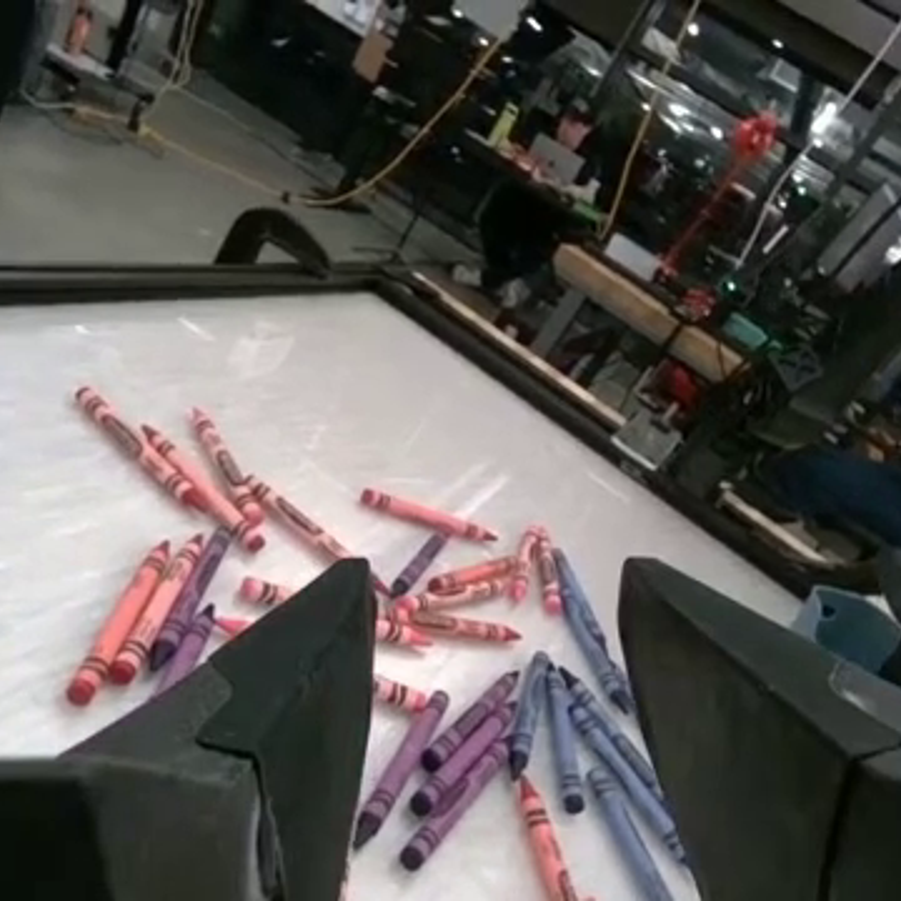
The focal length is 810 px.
Prompt: How far is the blue crayon @ column 606, row 789 from my fingertips? A rough figure will do.
Response: roughly 11 inches

Prompt: How far is the purple crayon @ column 424, row 727 from my fingertips? A rough figure will do.
Response: roughly 8 inches

